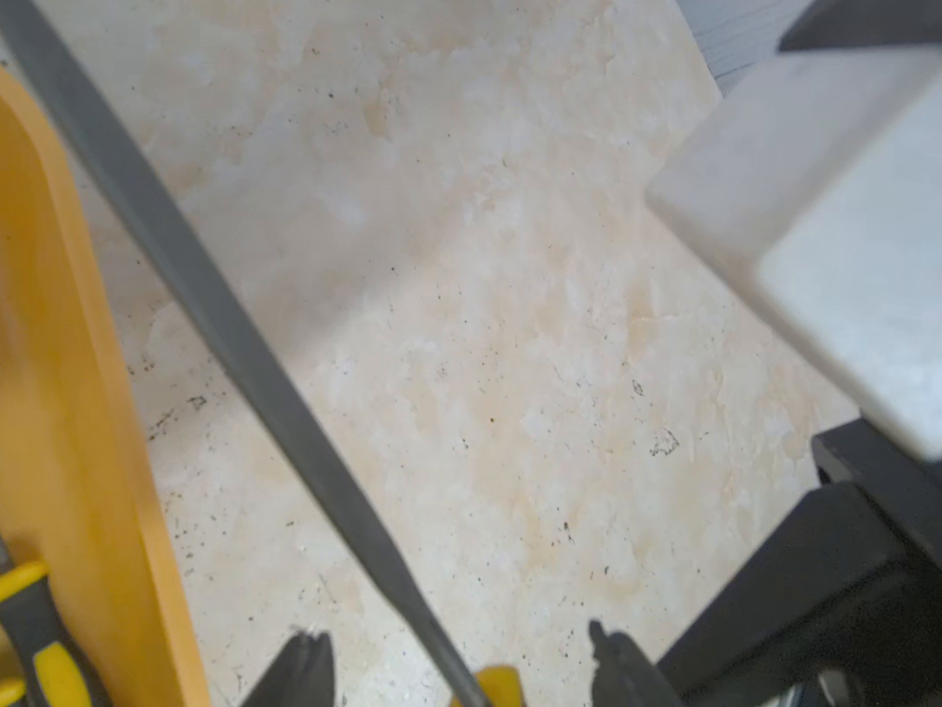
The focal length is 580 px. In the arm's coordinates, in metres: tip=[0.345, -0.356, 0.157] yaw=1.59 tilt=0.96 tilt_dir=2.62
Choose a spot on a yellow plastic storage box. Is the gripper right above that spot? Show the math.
Yellow plastic storage box: at (75, 307)
Spot straight below the gripper: (205, 575)
Gap right in the picture ≈ -0.055 m
Gap up in the picture ≈ 0.065 m
Picture right, in the arm's axes = (cos(yaw), sin(yaw)) = (cos(1.59), sin(1.59)) = (-0.019, 1.000)
Picture up, in the arm's axes = (-sin(yaw), cos(yaw)) = (-1.000, -0.019)
Move = gap right · picture right + gap up · picture up = -0.055 · (-0.019, 1.000) + 0.065 · (-1.000, -0.019) = (-0.064, -0.056) m
Goal = tip + move = (0.345, -0.356) + (-0.064, -0.056) = (0.281, -0.412) m
Distance to move = √((-0.064)² + (-0.056)²) = 0.085 m
Lined up (within 0.02 m)? 0.085 ≥ 0.02, so no
